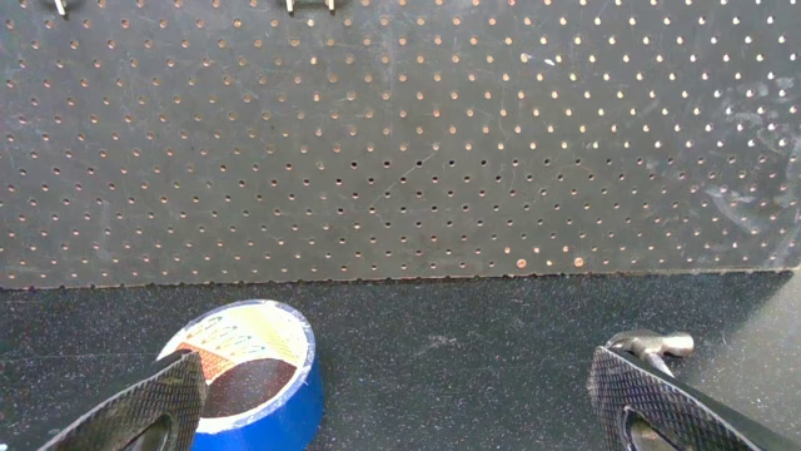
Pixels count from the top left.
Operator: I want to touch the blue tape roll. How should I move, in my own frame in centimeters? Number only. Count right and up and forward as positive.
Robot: (-6.4, -11.5, +6.2)
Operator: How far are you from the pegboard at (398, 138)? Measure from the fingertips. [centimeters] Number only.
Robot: 24.0
